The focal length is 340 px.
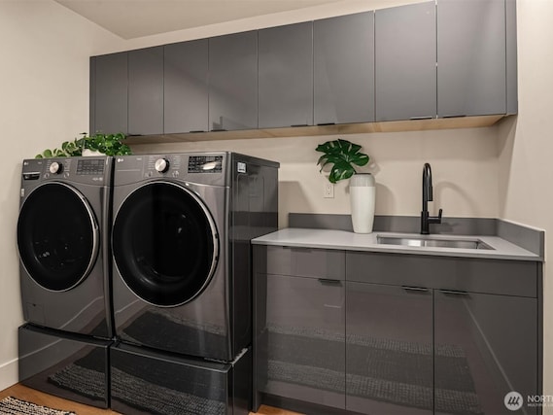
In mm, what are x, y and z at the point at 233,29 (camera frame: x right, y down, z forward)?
(-333, -1392, 2665)

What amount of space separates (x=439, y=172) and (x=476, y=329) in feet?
3.42

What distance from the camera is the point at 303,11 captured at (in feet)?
8.01

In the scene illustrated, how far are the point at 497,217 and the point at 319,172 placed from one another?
115cm

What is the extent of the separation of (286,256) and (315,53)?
123cm

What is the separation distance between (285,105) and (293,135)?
0.36m

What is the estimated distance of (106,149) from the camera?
2167mm

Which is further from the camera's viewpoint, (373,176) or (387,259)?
(373,176)

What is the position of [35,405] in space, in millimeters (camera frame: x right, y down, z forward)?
(-1357, 1117, 1939)

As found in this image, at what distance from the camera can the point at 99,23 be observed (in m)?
2.72

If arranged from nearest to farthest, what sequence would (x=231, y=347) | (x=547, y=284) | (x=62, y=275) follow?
(x=547, y=284)
(x=231, y=347)
(x=62, y=275)

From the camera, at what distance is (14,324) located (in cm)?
217

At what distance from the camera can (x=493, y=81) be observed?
1.73 m

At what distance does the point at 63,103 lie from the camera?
2.50 m

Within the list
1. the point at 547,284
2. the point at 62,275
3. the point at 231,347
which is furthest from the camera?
the point at 62,275

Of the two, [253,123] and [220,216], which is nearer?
[220,216]

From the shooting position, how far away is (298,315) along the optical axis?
1.80 metres

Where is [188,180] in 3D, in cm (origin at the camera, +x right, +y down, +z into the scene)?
(-45, -14, 173)

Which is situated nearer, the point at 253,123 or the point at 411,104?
the point at 411,104

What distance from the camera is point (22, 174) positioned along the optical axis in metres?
2.12

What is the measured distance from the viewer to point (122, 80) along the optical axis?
2575 mm

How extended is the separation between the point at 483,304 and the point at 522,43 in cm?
126

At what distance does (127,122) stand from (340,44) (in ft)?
5.36
